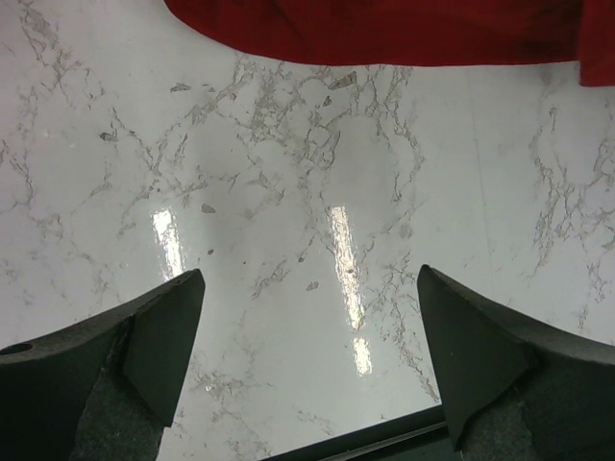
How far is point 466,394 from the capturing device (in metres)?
0.103

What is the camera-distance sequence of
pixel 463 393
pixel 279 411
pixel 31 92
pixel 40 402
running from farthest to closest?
pixel 279 411
pixel 31 92
pixel 463 393
pixel 40 402

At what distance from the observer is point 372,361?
1.084ft

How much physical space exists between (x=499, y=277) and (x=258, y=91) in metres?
0.270

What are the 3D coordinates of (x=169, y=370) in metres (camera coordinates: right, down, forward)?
(-0.044, 0.042, 0.115)

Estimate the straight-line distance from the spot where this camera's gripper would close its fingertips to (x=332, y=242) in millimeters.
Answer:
164

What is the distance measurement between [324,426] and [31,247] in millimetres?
271

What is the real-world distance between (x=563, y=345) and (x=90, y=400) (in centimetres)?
9.6

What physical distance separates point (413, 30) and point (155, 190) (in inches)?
9.23

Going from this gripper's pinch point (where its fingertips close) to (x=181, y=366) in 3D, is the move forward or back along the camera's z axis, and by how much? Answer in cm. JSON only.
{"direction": "back", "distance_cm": 2.4}

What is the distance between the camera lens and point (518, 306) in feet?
1.173

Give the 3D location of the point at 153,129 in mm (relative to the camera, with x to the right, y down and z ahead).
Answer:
(-117, -76, 275)

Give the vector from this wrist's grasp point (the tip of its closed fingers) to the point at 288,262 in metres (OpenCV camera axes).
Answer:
(-0.018, 0.006, 0.157)

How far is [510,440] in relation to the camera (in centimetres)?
8.1

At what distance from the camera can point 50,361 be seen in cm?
6.4

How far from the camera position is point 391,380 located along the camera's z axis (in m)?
0.336

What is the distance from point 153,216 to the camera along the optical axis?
0.922 feet

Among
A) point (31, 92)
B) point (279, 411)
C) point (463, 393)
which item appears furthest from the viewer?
point (279, 411)

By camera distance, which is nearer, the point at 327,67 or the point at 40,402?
the point at 40,402

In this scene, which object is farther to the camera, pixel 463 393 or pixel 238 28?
pixel 238 28

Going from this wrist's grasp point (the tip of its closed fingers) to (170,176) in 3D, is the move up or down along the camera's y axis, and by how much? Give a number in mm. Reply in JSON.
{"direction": "up", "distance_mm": 60}

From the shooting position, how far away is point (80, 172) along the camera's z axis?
0.878ft

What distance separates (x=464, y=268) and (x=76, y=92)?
0.341 m

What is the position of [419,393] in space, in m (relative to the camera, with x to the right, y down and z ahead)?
(0.098, 0.148, 0.343)

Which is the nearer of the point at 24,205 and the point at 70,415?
the point at 70,415

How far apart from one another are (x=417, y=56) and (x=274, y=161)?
0.146 m

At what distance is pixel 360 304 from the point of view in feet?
1.060
